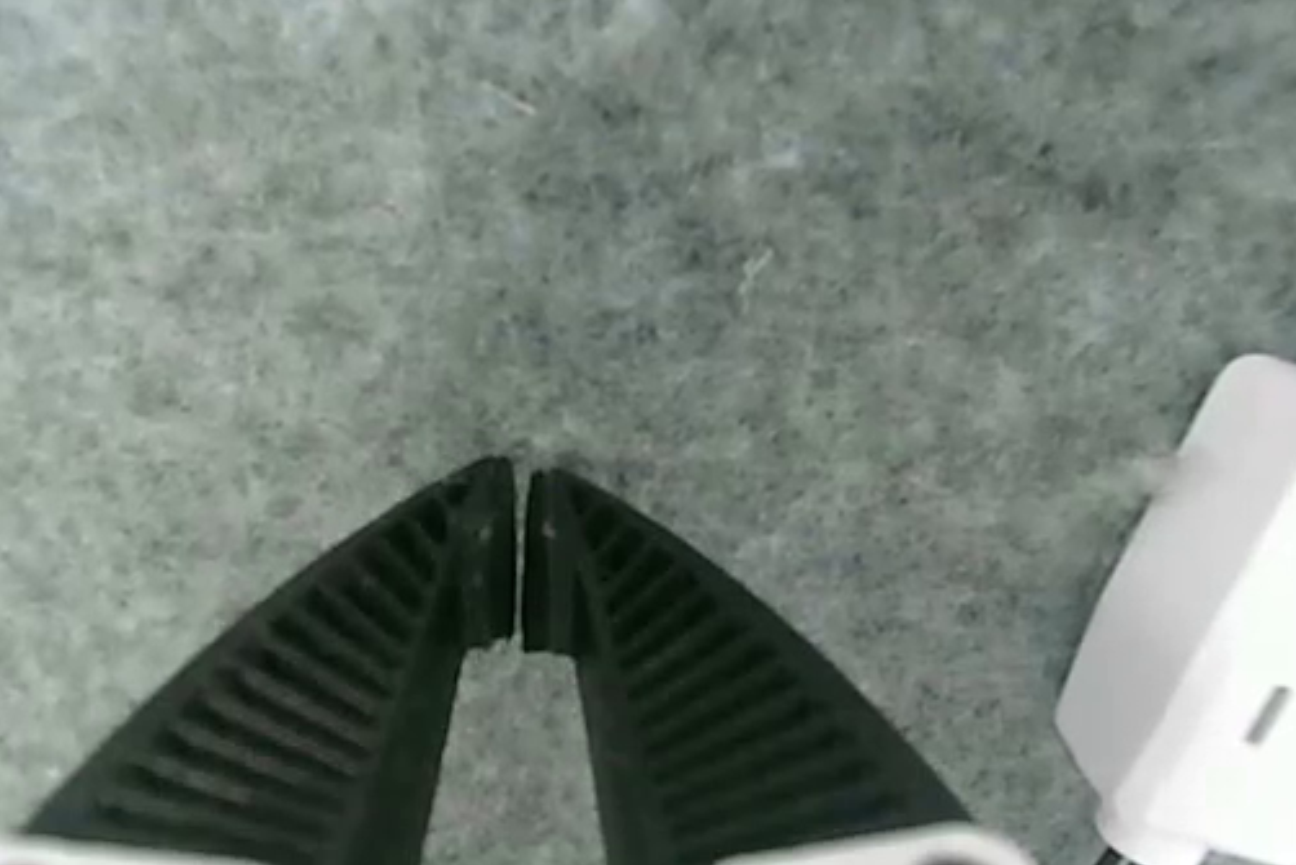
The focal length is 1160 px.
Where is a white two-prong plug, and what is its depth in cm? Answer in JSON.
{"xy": [1237, 698], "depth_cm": 11.5}
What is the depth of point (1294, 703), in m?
0.12
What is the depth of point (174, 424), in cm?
12.2
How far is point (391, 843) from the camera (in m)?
0.09
